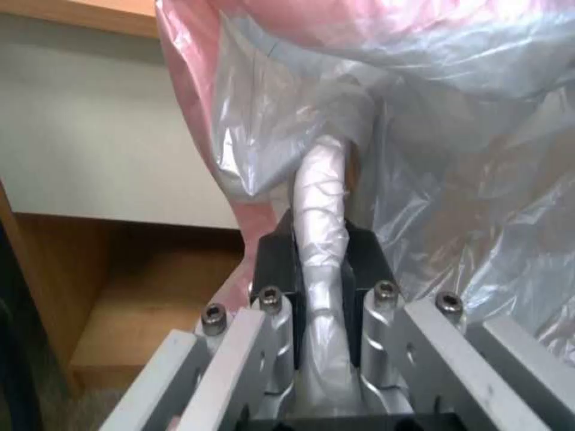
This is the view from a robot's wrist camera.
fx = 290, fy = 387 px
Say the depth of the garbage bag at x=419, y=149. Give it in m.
Estimated at 0.141 metres.
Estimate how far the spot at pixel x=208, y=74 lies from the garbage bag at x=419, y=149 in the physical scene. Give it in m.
They're about 0.103 metres apart.
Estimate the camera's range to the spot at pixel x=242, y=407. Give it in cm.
Roughly 7.0 centimetres from the viewpoint.
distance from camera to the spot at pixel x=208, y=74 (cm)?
That's 13.1 centimetres.
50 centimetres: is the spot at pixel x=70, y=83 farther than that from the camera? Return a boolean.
false
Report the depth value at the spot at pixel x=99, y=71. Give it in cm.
I'd estimate 24.5 centimetres.
